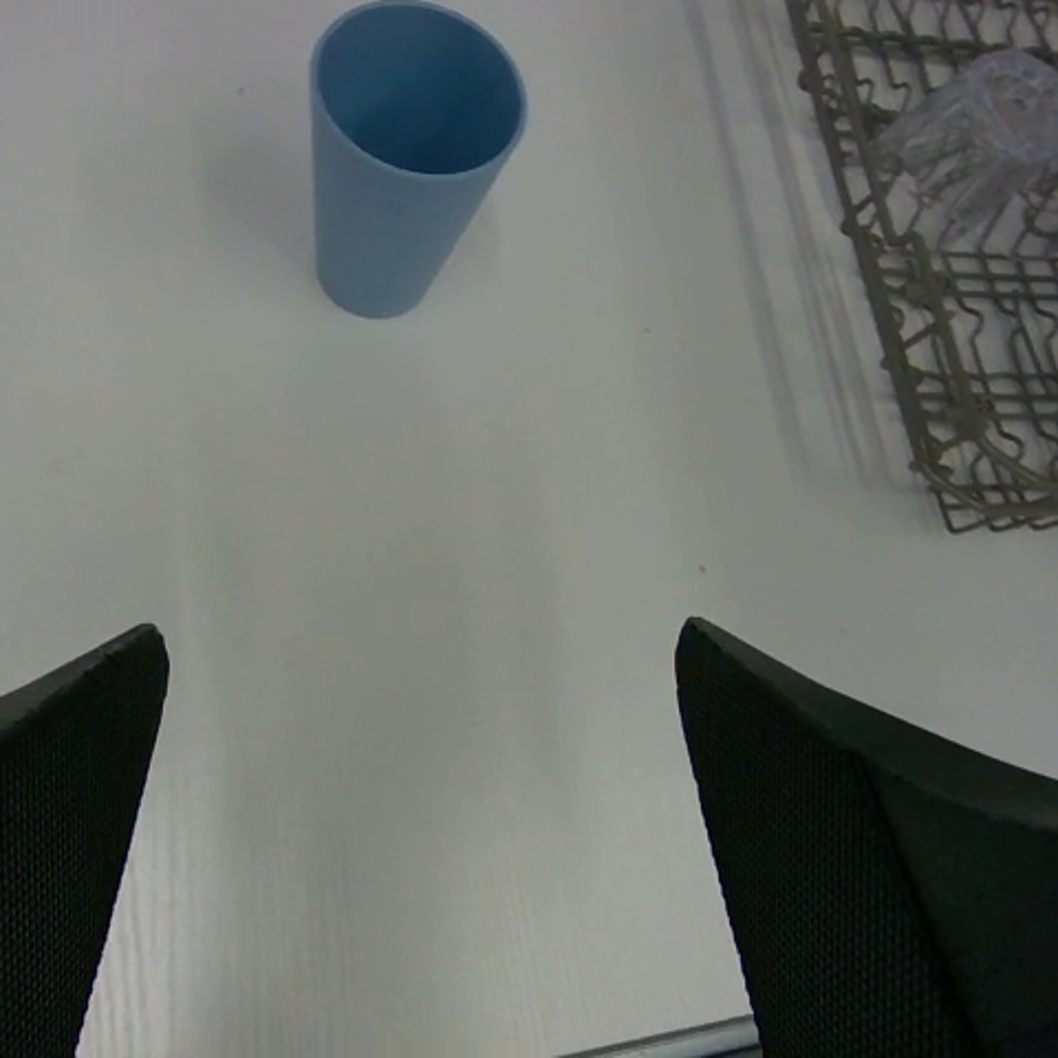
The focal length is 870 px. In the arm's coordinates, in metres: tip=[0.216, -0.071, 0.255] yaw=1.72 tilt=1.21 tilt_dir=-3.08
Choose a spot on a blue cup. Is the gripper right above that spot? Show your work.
Blue cup: at (417, 93)
Going straight down, the gripper lands at: (300, 749)
Error right in the picture ≈ 0.034 m
Error up in the picture ≈ 0.276 m
Picture right, in the arm's axes = (cos(yaw), sin(yaw)) = (cos(1.72), sin(1.72)) = (-0.149, 0.989)
Picture up, in the arm's axes = (-sin(yaw), cos(yaw)) = (-0.989, -0.149)
Move = error right × picture right + error up × picture up = 0.034 × (-0.149, 0.989) + 0.276 × (-0.989, -0.149) = (-0.278, -0.007) m
Goal = tip + move = (0.216, -0.071) + (-0.278, -0.007) = (-0.062, -0.078) m
Distance to move = √((-0.278)² + (-0.007)²) = 0.278 m
Lined up (within 0.02 m)? 0.278 ≥ 0.02, so no
